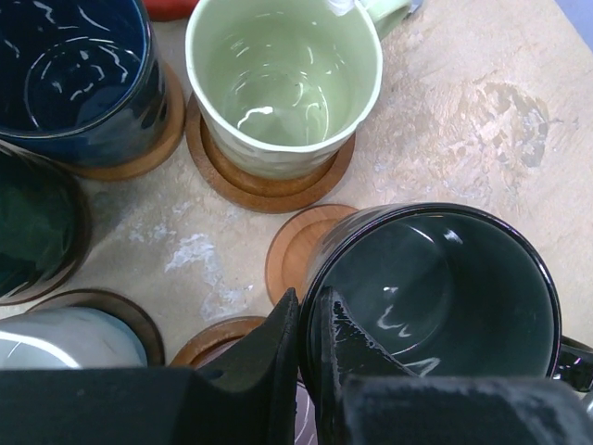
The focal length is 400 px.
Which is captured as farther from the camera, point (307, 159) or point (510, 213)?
point (510, 213)

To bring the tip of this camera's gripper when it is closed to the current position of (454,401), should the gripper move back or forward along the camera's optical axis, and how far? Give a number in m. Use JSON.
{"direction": "back", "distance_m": 0.118}

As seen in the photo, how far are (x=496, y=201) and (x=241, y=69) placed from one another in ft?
0.677

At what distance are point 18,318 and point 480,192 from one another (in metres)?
0.289

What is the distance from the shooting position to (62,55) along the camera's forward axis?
234mm

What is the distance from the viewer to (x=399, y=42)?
0.950 feet

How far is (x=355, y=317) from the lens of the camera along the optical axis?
6.82 inches

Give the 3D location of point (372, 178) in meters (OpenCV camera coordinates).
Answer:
(0.054, -0.031, 0.281)

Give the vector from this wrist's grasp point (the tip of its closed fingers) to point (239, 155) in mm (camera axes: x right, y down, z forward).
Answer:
(-35, -60, 56)

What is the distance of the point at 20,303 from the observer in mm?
247

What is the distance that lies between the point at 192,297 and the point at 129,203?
0.071 m

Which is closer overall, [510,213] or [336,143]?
[336,143]

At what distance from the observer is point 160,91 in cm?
21.2

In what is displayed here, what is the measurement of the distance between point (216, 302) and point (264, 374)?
0.199 meters

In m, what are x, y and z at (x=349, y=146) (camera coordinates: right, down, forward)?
(0.036, -0.051, 0.268)

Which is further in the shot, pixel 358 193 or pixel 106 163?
pixel 358 193

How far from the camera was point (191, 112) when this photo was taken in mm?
259

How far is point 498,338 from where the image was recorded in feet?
0.495

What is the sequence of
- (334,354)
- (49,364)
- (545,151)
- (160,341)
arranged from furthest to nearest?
(545,151)
(160,341)
(49,364)
(334,354)

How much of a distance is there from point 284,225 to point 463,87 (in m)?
0.174

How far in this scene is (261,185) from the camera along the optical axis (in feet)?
0.852

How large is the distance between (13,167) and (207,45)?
0.331 ft

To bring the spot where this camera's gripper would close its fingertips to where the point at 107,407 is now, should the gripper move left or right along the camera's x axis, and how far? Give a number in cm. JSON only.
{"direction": "left", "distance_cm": 2.2}

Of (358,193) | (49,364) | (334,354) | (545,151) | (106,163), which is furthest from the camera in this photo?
(545,151)

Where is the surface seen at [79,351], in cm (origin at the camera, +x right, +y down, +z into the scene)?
(-8.7, 5.2, 16.9)

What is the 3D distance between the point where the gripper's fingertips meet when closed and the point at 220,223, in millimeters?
134

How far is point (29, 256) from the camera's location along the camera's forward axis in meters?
0.196
